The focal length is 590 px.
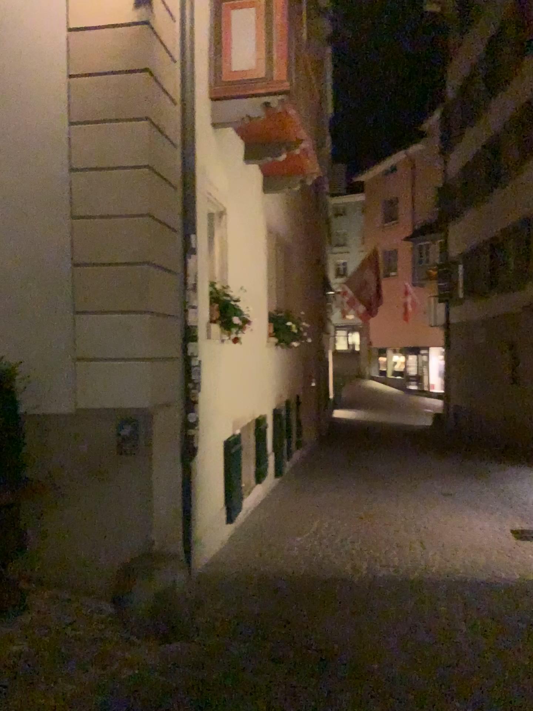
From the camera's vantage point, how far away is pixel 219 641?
140 inches

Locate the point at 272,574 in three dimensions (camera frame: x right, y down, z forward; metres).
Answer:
(0.05, 1.80, 4.71)

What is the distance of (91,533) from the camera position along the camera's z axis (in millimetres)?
3938

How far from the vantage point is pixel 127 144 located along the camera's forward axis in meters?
3.98

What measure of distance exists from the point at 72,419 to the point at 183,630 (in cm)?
153

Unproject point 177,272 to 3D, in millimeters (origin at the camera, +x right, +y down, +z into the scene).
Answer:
(-637, -549, 4312)

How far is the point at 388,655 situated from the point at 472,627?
0.72 metres

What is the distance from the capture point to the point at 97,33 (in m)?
3.93

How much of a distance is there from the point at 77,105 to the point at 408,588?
414cm

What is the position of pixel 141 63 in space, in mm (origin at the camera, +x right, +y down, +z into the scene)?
(-830, -1904, 3982)

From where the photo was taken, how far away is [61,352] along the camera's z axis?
13.1 ft

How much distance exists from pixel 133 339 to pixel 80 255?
65 cm

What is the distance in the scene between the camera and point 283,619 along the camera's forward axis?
12.7 ft

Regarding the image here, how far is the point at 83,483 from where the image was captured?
155 inches

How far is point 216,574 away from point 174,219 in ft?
9.13

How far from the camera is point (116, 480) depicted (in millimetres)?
3908

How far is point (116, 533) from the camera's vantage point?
393 centimetres

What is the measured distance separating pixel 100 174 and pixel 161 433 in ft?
5.86
